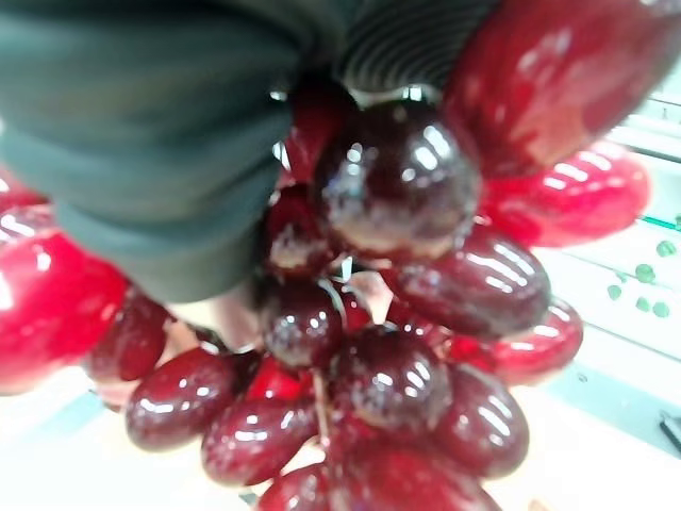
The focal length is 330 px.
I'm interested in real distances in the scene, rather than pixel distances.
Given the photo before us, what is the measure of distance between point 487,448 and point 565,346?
44 millimetres

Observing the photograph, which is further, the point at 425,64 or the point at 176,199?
the point at 425,64

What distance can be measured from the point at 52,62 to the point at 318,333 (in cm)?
6.0

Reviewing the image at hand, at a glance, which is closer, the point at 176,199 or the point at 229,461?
the point at 176,199

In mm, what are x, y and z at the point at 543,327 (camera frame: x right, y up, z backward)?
(62, -16, -95)

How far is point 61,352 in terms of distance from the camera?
6.5 cm

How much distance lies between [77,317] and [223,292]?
29mm

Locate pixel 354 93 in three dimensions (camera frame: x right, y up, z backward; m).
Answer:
(0.007, 0.043, -0.081)

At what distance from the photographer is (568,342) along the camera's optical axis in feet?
0.316

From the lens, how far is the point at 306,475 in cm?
8.1

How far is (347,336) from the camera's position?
0.081 metres

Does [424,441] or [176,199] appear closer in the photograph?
[176,199]

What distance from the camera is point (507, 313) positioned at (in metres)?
0.068

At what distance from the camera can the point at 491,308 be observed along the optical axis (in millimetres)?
68

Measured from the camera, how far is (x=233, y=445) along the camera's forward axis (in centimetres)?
7.9

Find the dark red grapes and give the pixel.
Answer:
(394, 352)

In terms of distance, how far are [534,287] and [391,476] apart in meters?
0.048

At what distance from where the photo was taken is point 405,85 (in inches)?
2.88
